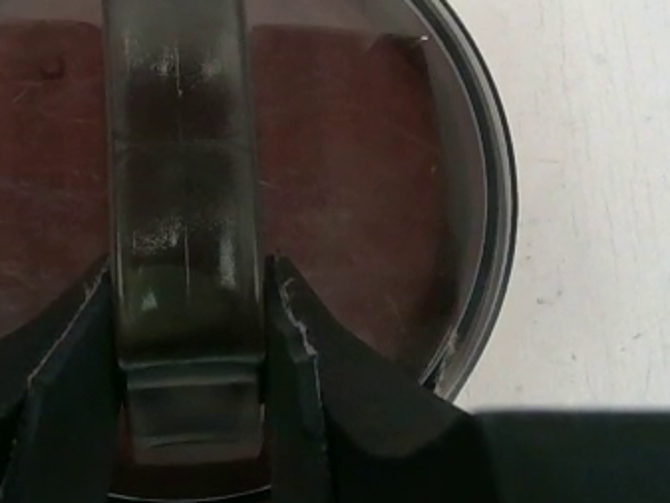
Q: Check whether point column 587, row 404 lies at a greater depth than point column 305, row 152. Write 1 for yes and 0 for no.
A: 1
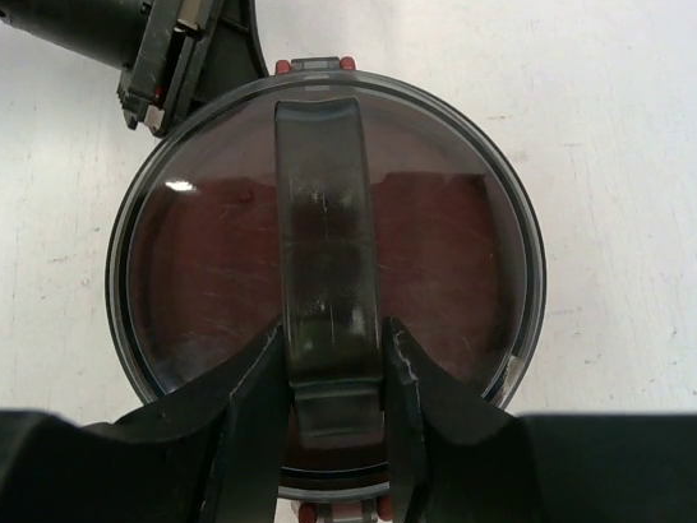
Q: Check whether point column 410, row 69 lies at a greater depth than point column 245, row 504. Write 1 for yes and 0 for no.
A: 1
